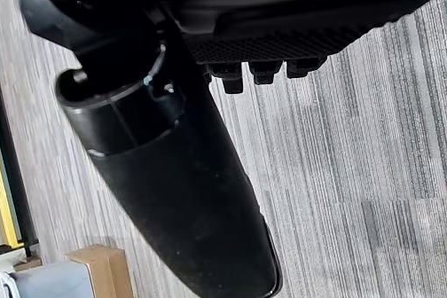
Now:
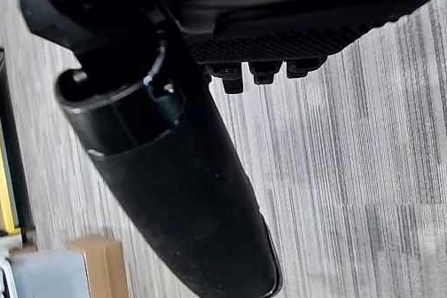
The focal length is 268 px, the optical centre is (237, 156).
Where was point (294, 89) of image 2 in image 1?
[284, 90]
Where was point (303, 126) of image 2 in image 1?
[296, 126]
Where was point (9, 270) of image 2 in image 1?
[14, 286]
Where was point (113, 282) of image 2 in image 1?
[118, 291]
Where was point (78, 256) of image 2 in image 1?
[82, 267]
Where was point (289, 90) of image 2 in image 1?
[280, 91]
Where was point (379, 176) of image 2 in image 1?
[372, 172]
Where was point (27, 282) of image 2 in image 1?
[32, 297]
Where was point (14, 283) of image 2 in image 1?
out of view
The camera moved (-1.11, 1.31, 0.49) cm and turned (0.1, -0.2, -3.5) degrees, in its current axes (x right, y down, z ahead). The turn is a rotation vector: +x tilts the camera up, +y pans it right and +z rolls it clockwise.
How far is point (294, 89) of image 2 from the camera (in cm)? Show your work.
In image 1: (284, 90)
Lens distortion: small
With the camera's turn undone = (284, 90) rotated by (-0.1, 0.2, 3.5) degrees = (289, 93)
Disparity in x = 289 - 294 = -5 px, too small to triangulate
Depth ≈ 72.6 cm
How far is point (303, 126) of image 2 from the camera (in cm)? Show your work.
In image 1: (296, 126)
Lens distortion: small
With the camera's turn undone = (296, 126) rotated by (-0.1, 0.2, 3.5) degrees = (299, 130)
Disparity in x = 299 - 303 = -4 px, too small to triangulate
Depth ≈ 71.6 cm
